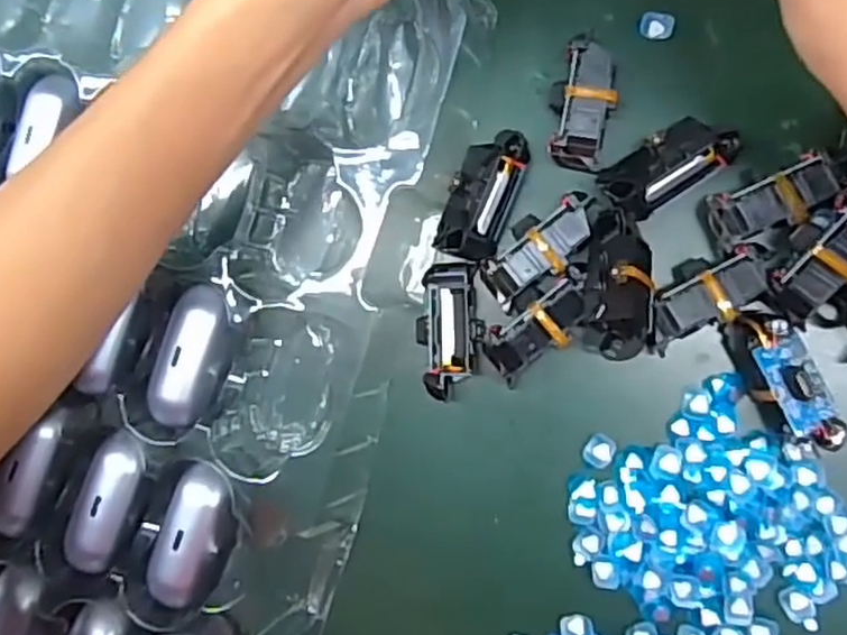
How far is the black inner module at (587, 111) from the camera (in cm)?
30.8
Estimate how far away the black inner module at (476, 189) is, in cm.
30.6
